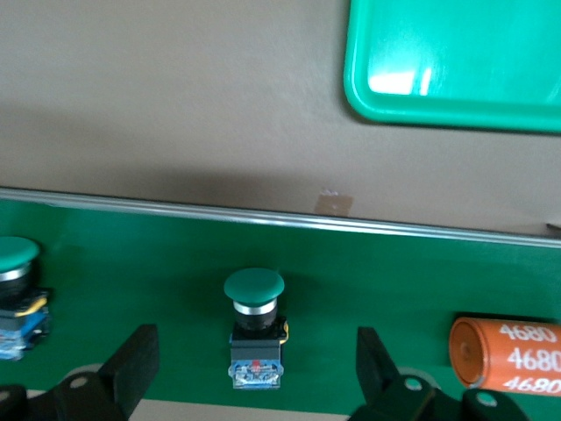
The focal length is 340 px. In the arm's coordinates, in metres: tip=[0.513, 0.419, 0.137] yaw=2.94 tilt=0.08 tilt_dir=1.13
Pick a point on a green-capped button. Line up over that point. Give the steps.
Green-capped button: at (254, 287)
Where the gripper would land: (267, 286)
Error right in the image ≈ -0.008 m
Error up in the image ≈ -0.002 m
Image right, in the arm's axes = (cos(yaw), sin(yaw)) = (cos(2.94), sin(2.94)) = (-0.980, 0.200)
Image up, in the arm's axes = (-sin(yaw), cos(yaw)) = (-0.200, -0.980)
Move = error right · image right + error up · image up = -0.008 · (-0.980, 0.200) + (-0.002) · (-0.200, -0.980) = (0.008, 0.000) m
Target = tip + move = (0.513, 0.419) + (0.008, 0.000) = (0.521, 0.419) m
Length of the move = √(0.008² + 0.000²) = 0.008 m
Lined up before the move (within 0.02 m)? 0.008 < 0.02, so yes
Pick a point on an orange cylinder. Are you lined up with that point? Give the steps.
Orange cylinder: at (507, 355)
Where the gripper would land: (267, 286)
Error right in the image ≈ 0.150 m
Error up in the image ≈ -0.039 m
Image right, in the arm's axes = (cos(yaw), sin(yaw)) = (cos(2.94), sin(2.94)) = (-0.980, 0.200)
Image up, in the arm's axes = (-sin(yaw), cos(yaw)) = (-0.200, -0.980)
Move = error right · image right + error up · image up = 0.150 · (-0.980, 0.200) + (-0.039) · (-0.200, -0.980) = (-0.139, 0.068) m
Target = tip + move = (0.513, 0.419) + (-0.139, 0.068) = (0.374, 0.487) m
Length of the move = √((-0.139)² + 0.068²) = 0.155 m
Lined up (within 0.02 m)? 0.155 ≥ 0.02, so no
